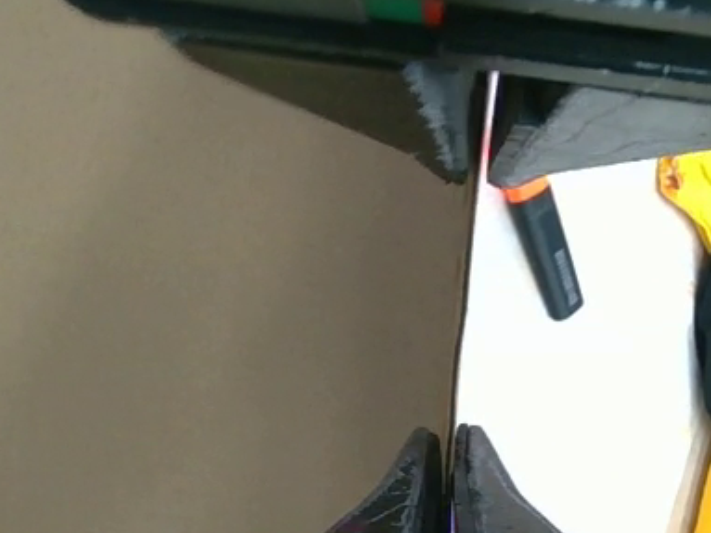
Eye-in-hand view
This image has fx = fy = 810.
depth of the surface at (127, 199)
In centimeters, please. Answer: About 23.1 centimeters
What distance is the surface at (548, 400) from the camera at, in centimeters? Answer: About 43.8 centimeters
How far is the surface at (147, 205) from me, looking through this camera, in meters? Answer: About 0.226 meters
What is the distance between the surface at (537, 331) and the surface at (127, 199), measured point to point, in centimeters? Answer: About 26.5 centimeters
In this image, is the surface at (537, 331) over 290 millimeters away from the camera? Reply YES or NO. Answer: YES
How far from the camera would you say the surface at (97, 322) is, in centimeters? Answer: About 22.8 centimeters
